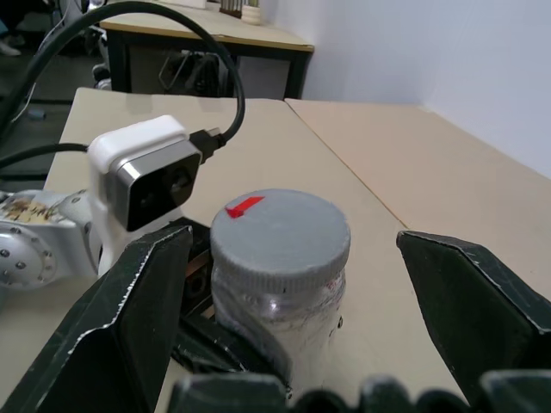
When the lid @ 280,235 and the point at 481,313 are compared by distance to the camera, the closer is the point at 481,313.
The lid @ 280,235 and the point at 347,193 sit about 0.356 m from each other.
The image puts the point at 218,271 at a depth of 0.119 m.
The difference in camera distance, the point at 96,268 minus the point at 450,276, is 0.146 m.
distance from the point at 375,191 to the point at 450,276 is roughly 0.408 m
Out of the point at 314,210 and the point at 375,191, closest to the camera is the point at 314,210.
Along the camera's viewing axis, the point at 347,193 is 0.456 m out.
